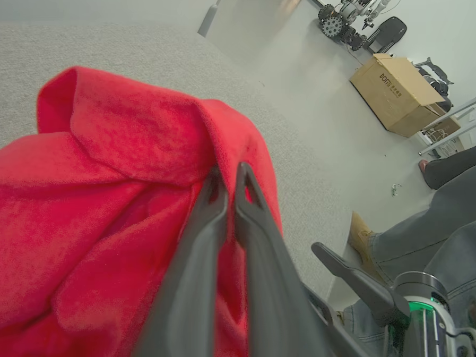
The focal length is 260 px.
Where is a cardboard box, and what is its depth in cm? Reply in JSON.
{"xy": [391, 94], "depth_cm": 203.9}
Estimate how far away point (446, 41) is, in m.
3.113
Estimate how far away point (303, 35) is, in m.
2.639
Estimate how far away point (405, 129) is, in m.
2.130
